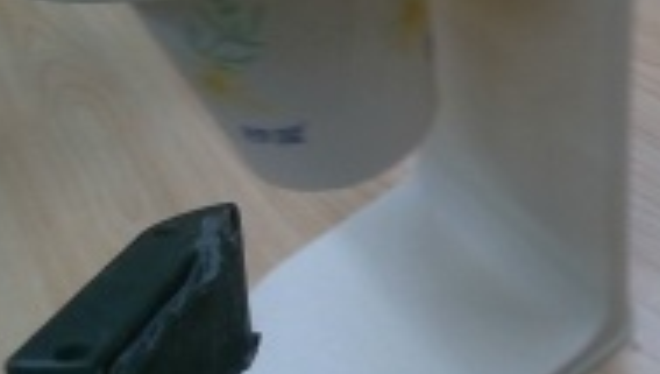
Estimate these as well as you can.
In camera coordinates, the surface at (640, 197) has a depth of 10.8 inches.
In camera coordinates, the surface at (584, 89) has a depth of 6.8 inches.
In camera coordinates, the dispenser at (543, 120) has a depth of 7.8 inches.
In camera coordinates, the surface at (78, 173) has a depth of 14.7 inches.
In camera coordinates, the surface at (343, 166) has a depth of 6.7 inches.
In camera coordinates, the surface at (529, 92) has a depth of 7.8 inches.
